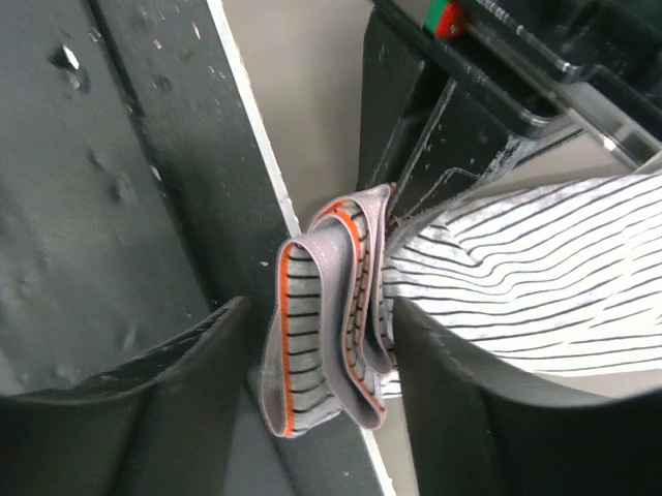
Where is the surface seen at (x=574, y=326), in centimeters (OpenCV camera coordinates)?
(12.0, 3.7, 19.7)

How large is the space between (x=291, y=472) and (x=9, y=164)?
0.16 m

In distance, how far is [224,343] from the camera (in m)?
0.10

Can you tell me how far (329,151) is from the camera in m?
0.15

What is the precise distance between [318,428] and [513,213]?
0.13 metres

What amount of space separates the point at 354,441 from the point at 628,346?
0.15 metres

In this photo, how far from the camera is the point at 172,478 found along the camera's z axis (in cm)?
6.9

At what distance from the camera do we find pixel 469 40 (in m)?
0.09

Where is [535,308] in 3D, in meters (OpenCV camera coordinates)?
(0.099, 0.028, 0.196)

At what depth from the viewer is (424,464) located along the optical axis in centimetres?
9.4

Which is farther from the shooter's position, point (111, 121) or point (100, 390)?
point (111, 121)

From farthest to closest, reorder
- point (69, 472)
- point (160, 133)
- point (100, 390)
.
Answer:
point (160, 133) > point (100, 390) > point (69, 472)

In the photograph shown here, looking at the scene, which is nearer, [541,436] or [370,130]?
[541,436]

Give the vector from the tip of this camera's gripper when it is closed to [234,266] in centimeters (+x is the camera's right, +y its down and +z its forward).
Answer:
(-3.4, -1.4, 1.1)

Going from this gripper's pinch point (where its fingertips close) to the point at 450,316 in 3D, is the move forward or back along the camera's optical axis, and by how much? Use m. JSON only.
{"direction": "forward", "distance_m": 0.035}

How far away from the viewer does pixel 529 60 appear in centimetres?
7.6

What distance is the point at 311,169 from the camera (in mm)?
153

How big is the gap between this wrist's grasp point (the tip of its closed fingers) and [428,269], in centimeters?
5.7

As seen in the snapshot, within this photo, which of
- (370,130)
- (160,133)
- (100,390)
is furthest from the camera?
(160,133)

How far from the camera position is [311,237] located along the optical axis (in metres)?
0.12

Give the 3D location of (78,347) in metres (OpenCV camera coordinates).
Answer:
(-0.081, 0.031, 0.128)

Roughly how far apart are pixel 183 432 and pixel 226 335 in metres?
0.03

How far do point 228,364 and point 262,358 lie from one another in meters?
0.06

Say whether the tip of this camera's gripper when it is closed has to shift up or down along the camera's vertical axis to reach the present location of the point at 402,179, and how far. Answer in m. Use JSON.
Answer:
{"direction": "up", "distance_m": 0.041}

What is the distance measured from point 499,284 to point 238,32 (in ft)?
0.51

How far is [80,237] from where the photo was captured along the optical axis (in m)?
0.13
